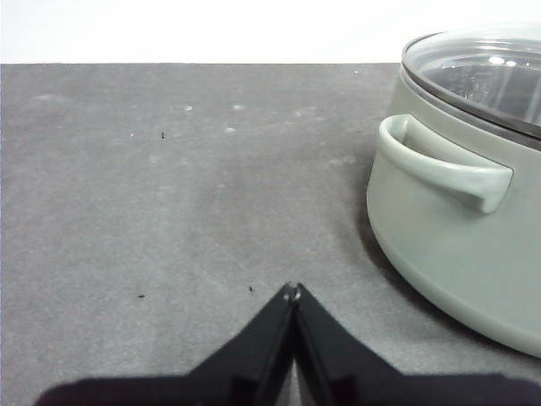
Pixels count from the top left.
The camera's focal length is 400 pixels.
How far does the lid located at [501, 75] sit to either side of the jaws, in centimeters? right 16.8 centimeters
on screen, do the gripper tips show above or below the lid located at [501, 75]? below
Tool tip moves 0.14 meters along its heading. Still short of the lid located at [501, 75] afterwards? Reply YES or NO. YES
